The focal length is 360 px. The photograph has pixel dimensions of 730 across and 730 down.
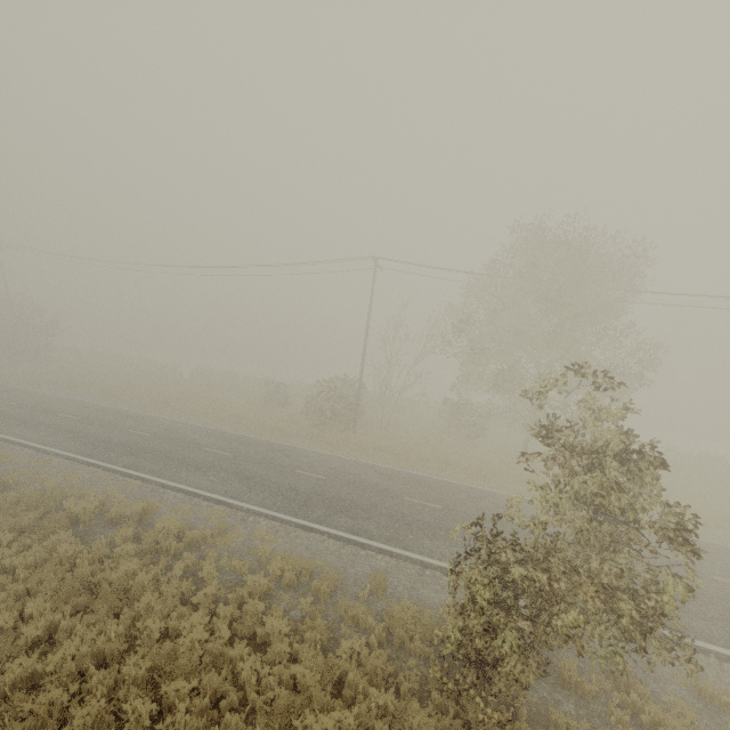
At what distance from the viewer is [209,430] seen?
21172 millimetres

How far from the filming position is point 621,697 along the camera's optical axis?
7.03 meters

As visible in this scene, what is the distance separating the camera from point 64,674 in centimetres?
611

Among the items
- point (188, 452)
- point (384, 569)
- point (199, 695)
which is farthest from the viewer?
point (188, 452)

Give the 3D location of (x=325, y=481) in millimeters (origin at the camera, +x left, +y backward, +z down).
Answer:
(1664, -15438, 4945)

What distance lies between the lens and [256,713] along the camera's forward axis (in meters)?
6.02

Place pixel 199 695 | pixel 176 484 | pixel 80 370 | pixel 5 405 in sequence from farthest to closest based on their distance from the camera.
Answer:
pixel 80 370, pixel 5 405, pixel 176 484, pixel 199 695

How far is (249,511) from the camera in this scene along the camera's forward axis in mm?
12586

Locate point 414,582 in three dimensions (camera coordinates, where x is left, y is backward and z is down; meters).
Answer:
(-1.35, -9.95, 5.93)

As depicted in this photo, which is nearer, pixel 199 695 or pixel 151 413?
pixel 199 695

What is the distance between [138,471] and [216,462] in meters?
2.93

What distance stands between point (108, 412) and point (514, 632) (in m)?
24.6

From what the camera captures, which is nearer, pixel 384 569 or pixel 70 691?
pixel 70 691

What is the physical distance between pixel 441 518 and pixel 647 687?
21.8 ft

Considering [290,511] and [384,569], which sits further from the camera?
[290,511]

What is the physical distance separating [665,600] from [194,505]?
42.0 ft

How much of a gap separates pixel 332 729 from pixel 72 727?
3.75 m

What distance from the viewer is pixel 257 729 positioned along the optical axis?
563 cm

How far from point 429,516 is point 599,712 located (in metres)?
6.96

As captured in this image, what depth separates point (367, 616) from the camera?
8.52 metres

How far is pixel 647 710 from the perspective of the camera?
657 centimetres
